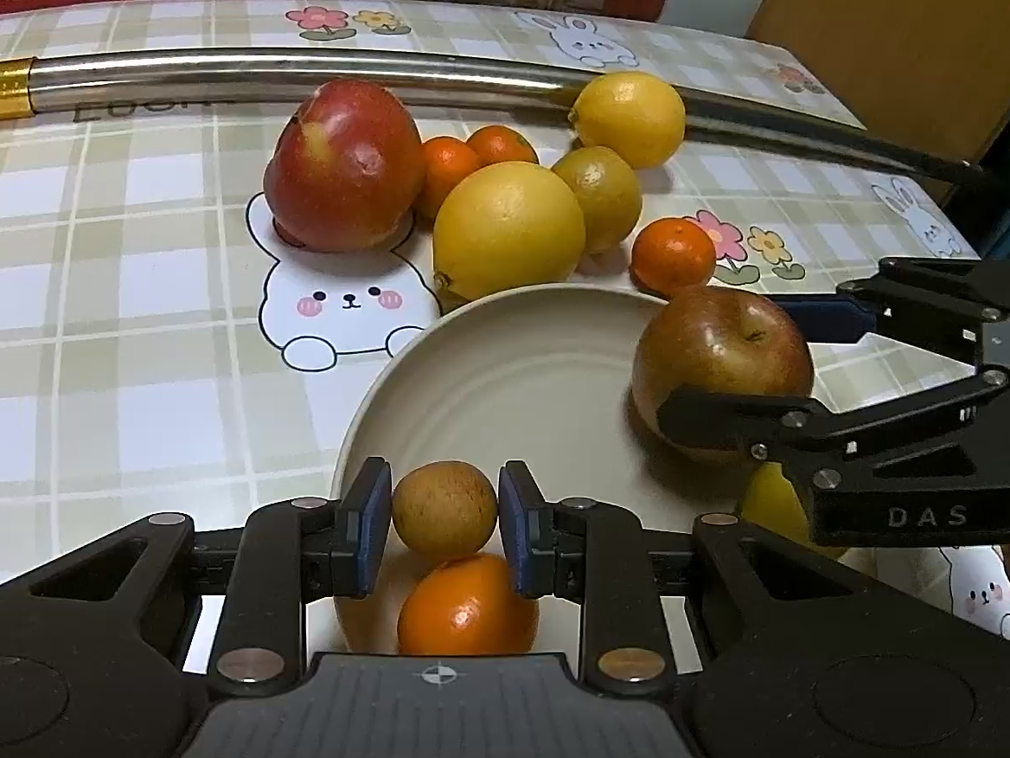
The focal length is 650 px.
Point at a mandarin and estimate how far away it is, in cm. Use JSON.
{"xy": [466, 607], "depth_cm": 13.8}
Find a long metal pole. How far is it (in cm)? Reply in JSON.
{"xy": [280, 71], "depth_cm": 29.8}
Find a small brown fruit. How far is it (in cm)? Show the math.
Pixel: (444, 510)
Edge pixels: (433, 462), (457, 559)
Size in pixels = √((457 - 433)² + (559 - 462)²) = 100 px
Physical size ≈ 2.4 cm
Distance = focal length · physical size / size in pixels = 650 · 2.4 / 100 = 15.6 cm
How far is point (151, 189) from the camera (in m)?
0.258
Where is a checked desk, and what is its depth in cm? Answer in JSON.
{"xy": [21, 343], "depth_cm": 19.9}
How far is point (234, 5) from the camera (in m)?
0.384
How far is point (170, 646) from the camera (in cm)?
7.4
